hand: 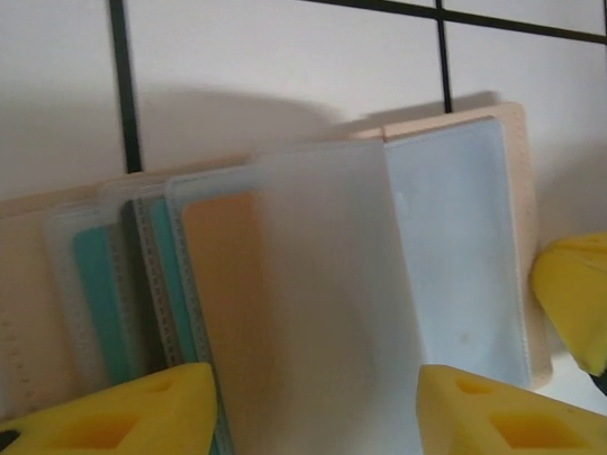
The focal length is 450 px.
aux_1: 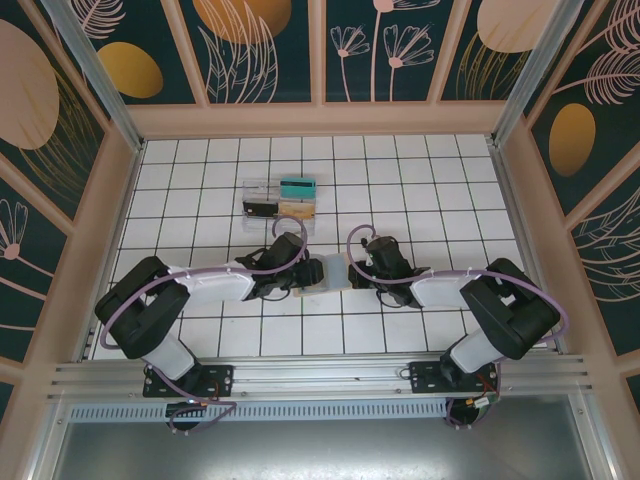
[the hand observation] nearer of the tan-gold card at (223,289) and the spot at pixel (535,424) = spot at pixel (535,424)
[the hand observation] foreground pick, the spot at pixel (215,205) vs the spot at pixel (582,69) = spot at pixel (215,205)
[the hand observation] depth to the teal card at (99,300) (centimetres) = 9.2
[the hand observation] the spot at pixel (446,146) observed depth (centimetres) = 13.2
